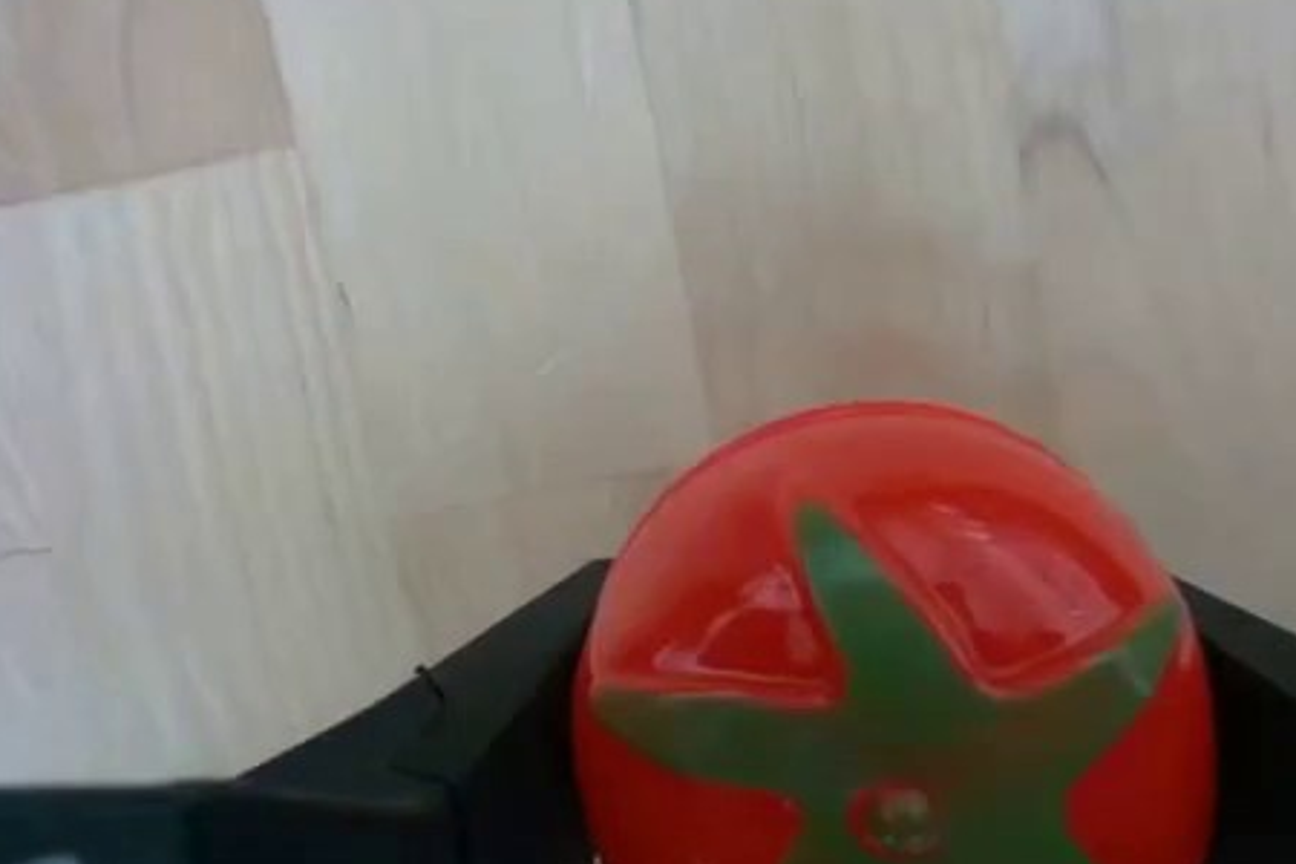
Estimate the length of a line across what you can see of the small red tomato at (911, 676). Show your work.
Physical size ≈ 5.0 cm
Opposite edges: (577, 676), (1205, 676)
Size in pixels = 1205 - 577 = 628 px
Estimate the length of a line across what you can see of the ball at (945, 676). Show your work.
Physical size ≈ 5.0 cm
Opposite edges: (577, 676), (1205, 676)
Size in pixels = 1205 - 577 = 628 px
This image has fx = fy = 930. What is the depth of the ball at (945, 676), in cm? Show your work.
Depth = focal length × physical size / size in pixels = 930 × 5.0 / 628 = 7.4 cm
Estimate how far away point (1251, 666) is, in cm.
7.5
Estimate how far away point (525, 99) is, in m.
0.122
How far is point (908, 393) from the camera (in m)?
0.129
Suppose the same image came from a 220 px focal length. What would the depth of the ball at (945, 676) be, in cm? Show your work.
Depth = focal length × physical size / size in pixels = 220 × 5.0 / 628 = 1.8 cm
